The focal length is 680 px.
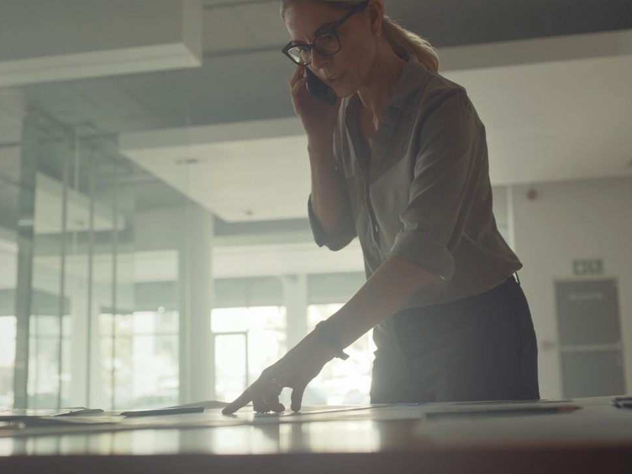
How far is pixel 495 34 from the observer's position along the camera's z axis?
558 centimetres

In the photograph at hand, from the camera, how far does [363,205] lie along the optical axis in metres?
1.37

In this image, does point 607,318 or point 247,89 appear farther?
point 607,318

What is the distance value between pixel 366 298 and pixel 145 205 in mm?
4182

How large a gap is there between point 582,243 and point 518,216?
79 centimetres

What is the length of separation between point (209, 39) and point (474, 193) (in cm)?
481

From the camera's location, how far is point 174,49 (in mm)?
4278

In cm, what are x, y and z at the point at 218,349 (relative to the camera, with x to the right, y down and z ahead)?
(-188, 218, 1319)

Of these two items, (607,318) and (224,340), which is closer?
(607,318)

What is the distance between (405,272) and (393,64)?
52cm

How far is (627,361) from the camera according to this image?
7.66 m

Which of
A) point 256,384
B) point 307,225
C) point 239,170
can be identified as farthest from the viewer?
point 307,225

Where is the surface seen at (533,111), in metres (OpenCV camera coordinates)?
(1.86, -1.07, 5.84)

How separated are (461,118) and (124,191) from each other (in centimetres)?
415

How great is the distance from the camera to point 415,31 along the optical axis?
5.51m

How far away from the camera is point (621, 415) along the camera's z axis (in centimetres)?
46

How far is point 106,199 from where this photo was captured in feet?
15.7

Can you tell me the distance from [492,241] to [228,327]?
13.4 meters

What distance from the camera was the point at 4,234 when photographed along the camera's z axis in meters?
4.69

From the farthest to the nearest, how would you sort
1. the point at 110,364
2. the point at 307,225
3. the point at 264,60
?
the point at 307,225 > the point at 264,60 > the point at 110,364

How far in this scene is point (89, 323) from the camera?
4.53 metres

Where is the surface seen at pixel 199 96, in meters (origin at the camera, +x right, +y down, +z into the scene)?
(-1.14, -1.37, 6.65)

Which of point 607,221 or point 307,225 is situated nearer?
point 607,221
